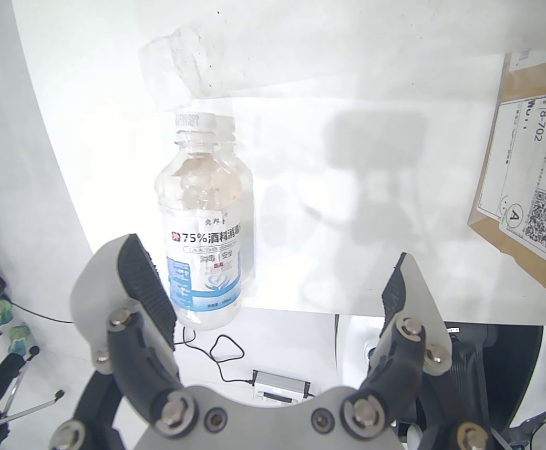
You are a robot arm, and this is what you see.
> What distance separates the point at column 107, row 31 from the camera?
Estimated at 7.9 inches.
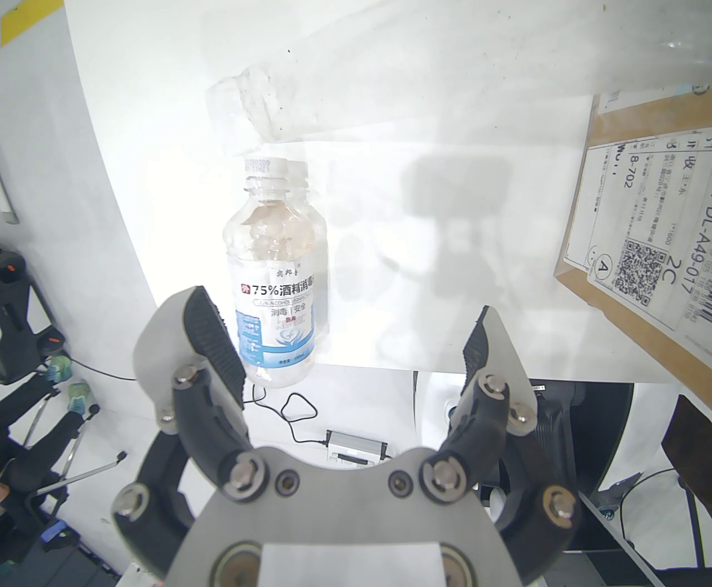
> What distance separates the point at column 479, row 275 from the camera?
Estimated at 8.4 inches.
